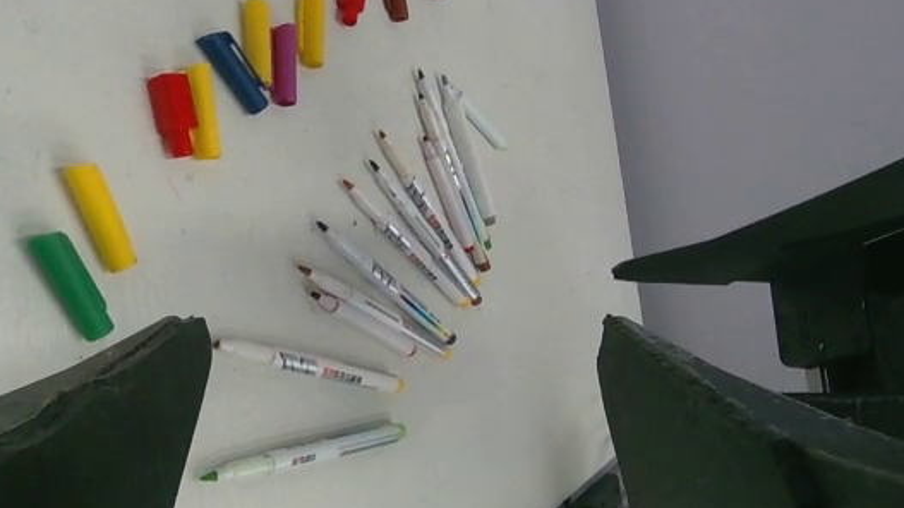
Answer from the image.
Is the separation between the white pen at (278, 460) and the tool tip below 300 mm? Write 1 for yes and 0 for no. 1
What is the fingertip distance to the yellow pen cap at (86, 182), in mm? About 152 mm.
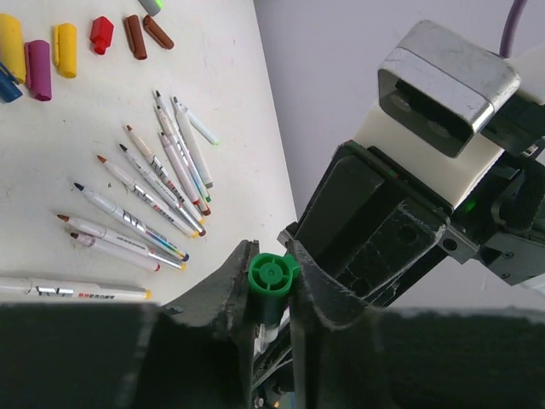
Is the separation between the yellow pen cap at (65, 38) and the tool tip below 110 mm? Write 1 for yes and 0 for no. 0
What is the fingertip distance to the thin white pen barrel at (182, 118), in mm? About 279 mm.
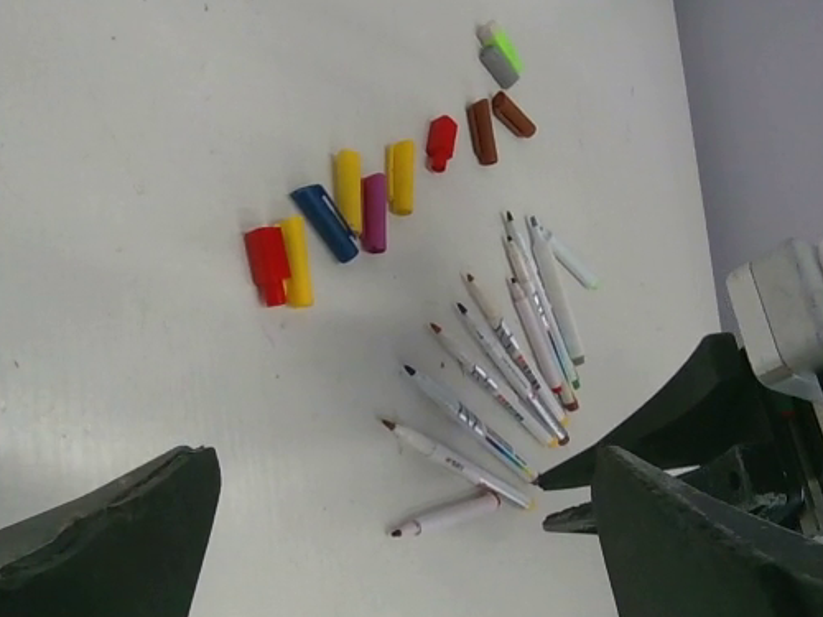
Is the separation between the thin white pen barrel at (445, 515) and the tool tip below 100 mm? Write 1 for yes and 0 for no. 0
What is the fingertip distance to the blue cap at (310, 198), in mm? About 191 mm.
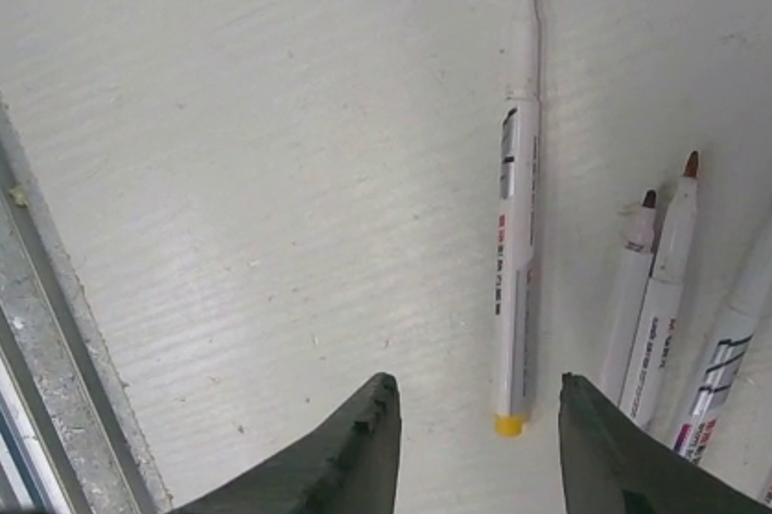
Is the separation between the thin white pen barrel at (518, 135) and the tool tip below 100 mm? Write 1 for yes and 0 for no. 1
